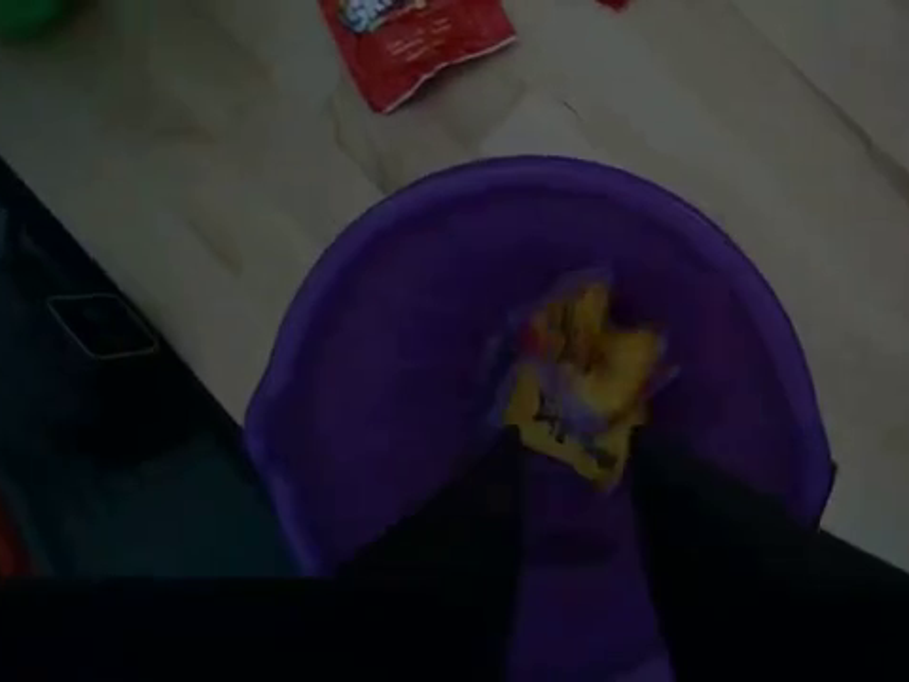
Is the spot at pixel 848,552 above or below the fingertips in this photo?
In the photo, the spot at pixel 848,552 is below the fingertips.
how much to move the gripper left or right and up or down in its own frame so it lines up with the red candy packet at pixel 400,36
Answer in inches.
The gripper should go 2.8 inches to the left and 3.6 inches up.
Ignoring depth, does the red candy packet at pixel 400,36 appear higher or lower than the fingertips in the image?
The red candy packet at pixel 400,36 is higher in the image.
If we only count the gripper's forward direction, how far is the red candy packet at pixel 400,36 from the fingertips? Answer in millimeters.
About 238 millimeters along the axis.
